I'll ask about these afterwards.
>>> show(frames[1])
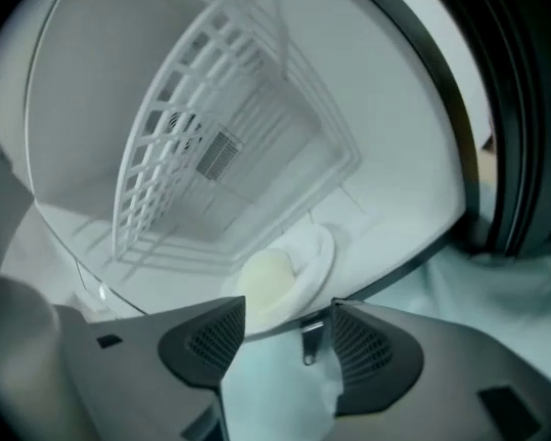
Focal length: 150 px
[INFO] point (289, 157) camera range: 9.6 inches
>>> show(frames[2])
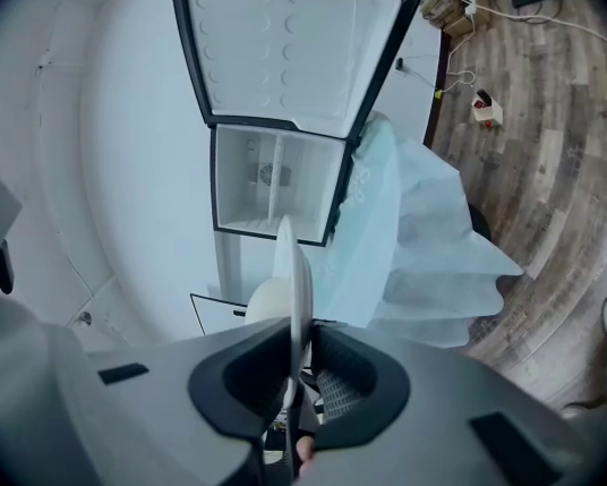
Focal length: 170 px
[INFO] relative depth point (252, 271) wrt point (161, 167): 23.3 inches
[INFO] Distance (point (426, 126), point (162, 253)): 90.1 inches
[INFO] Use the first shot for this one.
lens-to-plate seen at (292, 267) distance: 6.9 inches
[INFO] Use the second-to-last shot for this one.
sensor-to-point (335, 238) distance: 5.9 inches
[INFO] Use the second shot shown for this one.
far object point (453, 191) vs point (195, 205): point (195, 205)
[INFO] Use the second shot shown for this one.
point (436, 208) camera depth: 10.3 inches
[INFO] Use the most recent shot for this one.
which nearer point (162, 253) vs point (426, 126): point (426, 126)
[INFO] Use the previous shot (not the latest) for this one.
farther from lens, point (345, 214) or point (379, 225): point (345, 214)
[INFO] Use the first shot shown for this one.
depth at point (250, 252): 12.5 inches
